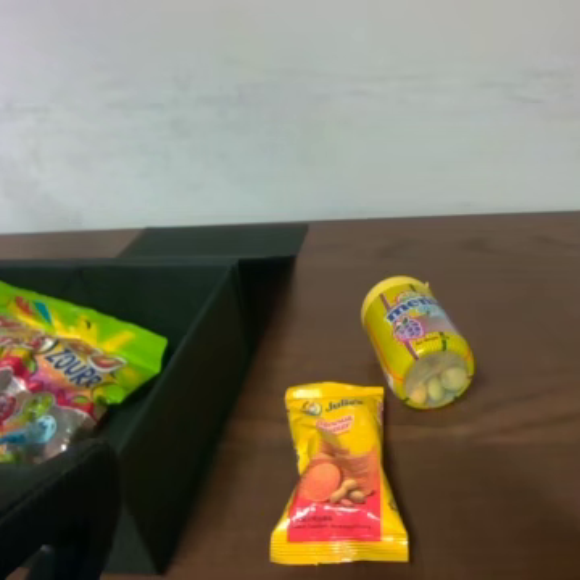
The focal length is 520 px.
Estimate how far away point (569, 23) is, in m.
0.51
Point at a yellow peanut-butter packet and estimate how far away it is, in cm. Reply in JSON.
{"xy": [340, 526], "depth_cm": 24.9}
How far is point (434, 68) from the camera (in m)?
0.53
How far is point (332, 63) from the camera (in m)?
0.53
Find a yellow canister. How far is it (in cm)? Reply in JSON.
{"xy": [422, 348], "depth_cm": 31.1}
